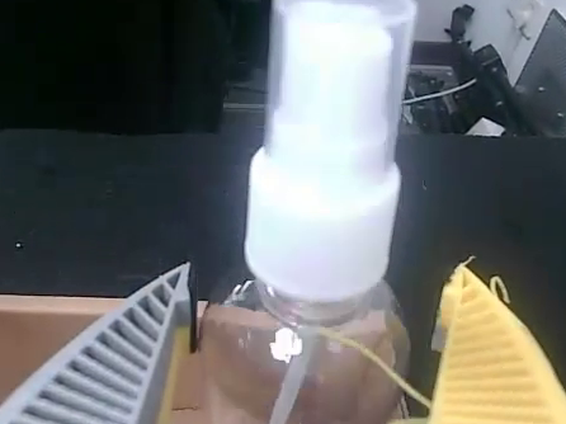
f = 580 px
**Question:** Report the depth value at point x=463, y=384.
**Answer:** 9.7 cm.

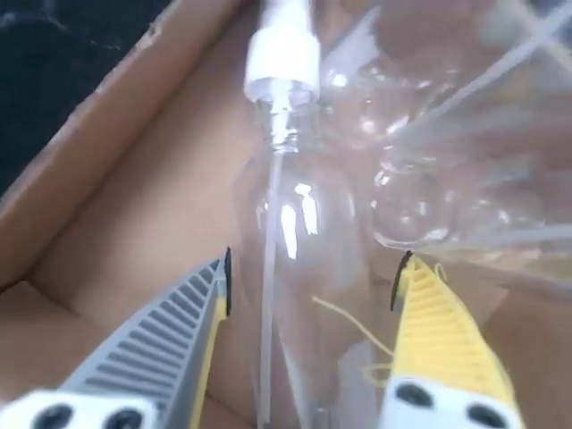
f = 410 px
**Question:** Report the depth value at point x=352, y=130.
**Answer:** 15.0 cm.

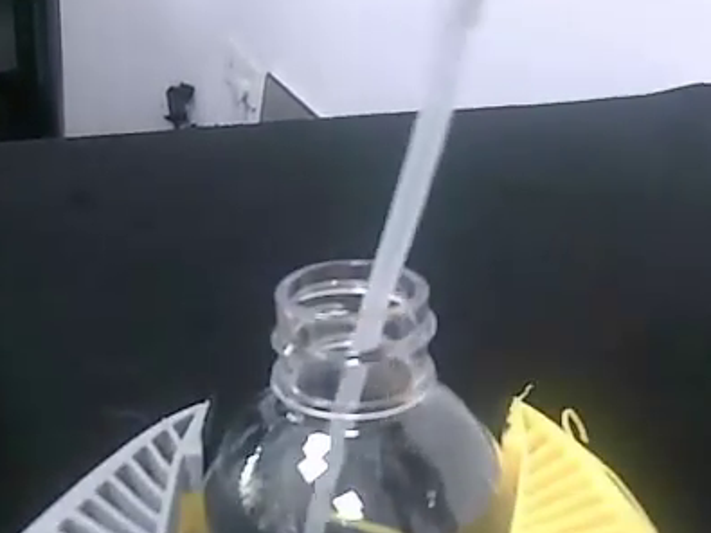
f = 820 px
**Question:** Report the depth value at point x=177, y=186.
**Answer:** 48.1 cm.

